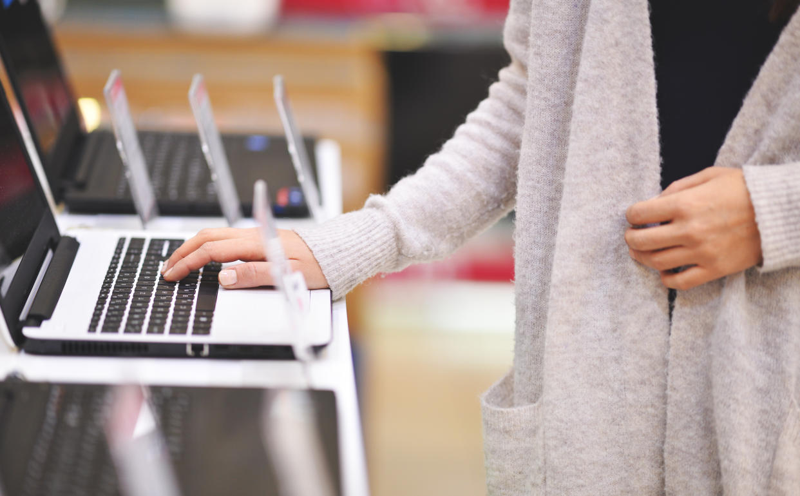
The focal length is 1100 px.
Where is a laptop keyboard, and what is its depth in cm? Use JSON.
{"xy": [152, 294], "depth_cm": 96.3}
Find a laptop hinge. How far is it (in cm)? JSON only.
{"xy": [53, 281], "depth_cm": 95.8}
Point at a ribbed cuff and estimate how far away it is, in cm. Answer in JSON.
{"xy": [351, 248], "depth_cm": 99.6}
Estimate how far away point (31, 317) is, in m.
0.919
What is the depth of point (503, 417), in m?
0.971
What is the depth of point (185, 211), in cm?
119.2
